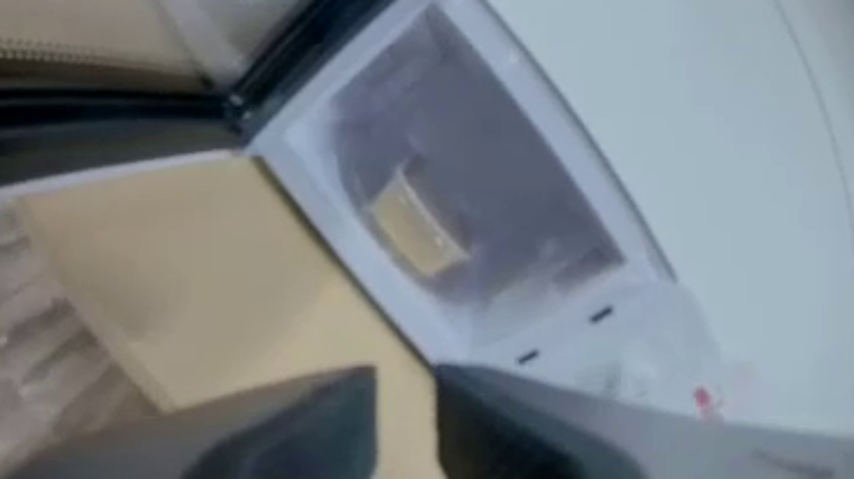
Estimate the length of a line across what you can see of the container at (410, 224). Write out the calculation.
Actual size ≈ 10.2 cm
Edges: (382, 190), (445, 271)
Size in pixels = √((445 − 382)² + (271 − 190)²) = 103 px
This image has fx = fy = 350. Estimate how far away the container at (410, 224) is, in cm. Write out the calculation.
Distance = focal length × actual size ÷ size in pixels = 350 × 10.2 ÷ 103 = 34.7 cm
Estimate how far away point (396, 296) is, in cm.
31.9
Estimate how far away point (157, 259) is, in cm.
17.9
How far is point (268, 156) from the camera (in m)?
0.309
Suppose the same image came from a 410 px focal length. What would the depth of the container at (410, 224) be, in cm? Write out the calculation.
Distance = focal length × actual size ÷ size in pixels = 410 × 10.2 ÷ 103 = 40.6 cm
